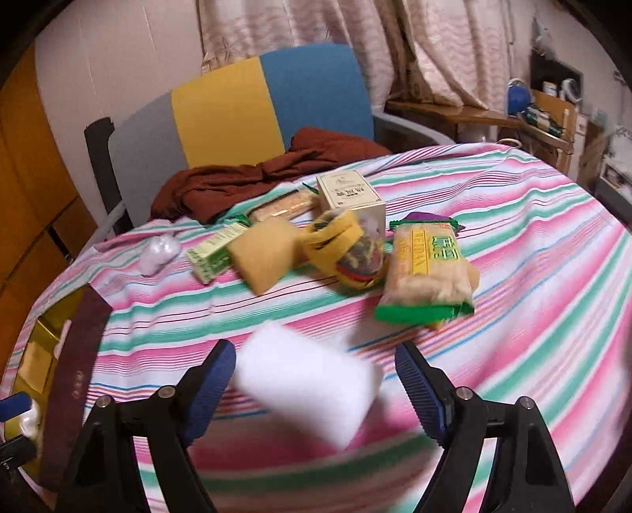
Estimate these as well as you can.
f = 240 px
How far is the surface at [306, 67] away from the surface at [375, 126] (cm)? 37.2 centimeters.
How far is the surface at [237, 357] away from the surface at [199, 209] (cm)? 26.8 centimeters.
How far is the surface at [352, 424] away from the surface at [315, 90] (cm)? 98.4 centimeters.
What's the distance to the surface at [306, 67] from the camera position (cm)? 66.7 centimeters.
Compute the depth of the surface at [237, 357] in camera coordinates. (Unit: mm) 147 millimeters.
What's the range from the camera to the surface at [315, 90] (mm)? 715 millimeters.
